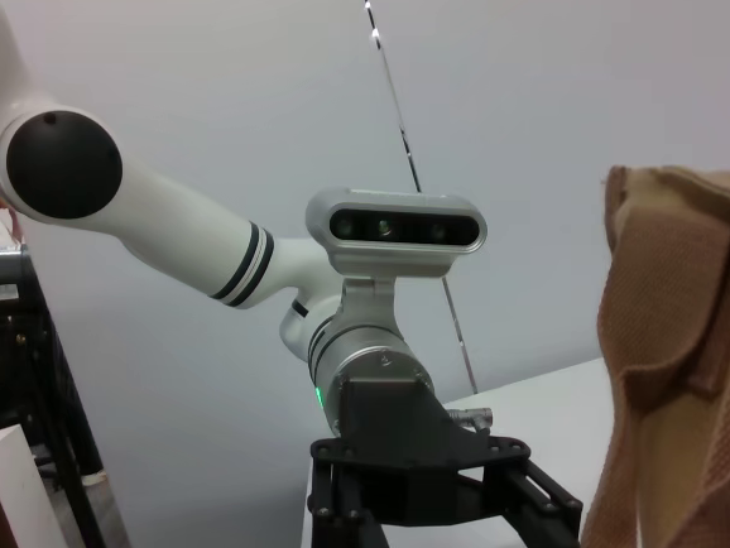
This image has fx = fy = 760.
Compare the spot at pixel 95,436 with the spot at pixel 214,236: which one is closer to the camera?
The spot at pixel 214,236
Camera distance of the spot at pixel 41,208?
46.0 cm
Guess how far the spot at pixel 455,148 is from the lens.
82.5 cm
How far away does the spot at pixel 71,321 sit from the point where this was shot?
79.8 cm
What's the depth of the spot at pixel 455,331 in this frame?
84.9 cm
